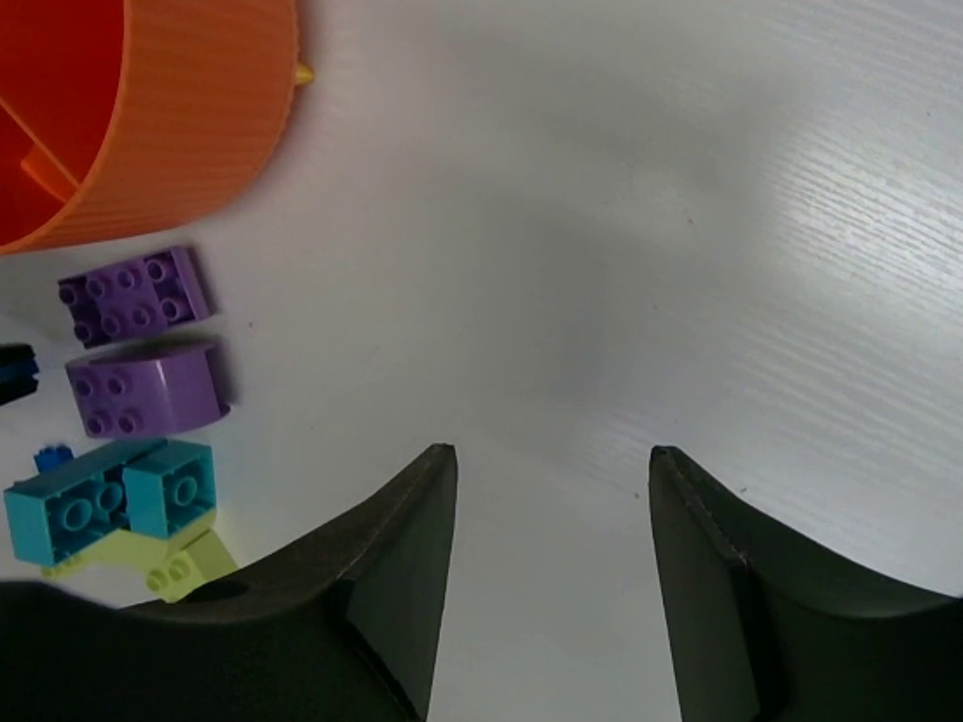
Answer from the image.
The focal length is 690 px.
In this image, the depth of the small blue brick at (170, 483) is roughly 0.297 m.
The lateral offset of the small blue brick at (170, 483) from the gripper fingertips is 0.168 m left.
